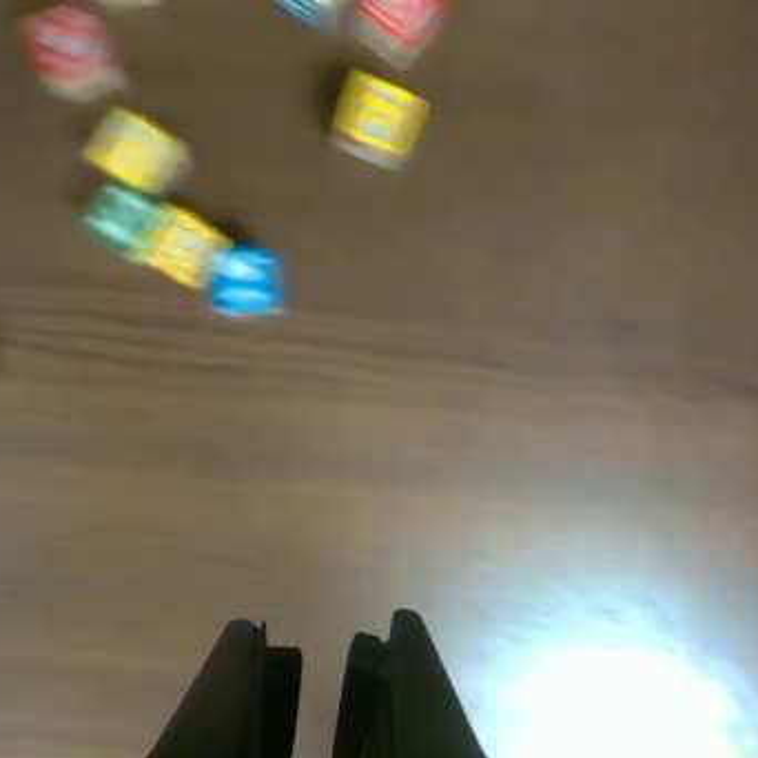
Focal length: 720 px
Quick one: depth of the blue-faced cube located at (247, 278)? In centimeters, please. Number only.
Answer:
36.3
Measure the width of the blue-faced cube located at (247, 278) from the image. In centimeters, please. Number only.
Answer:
3.6
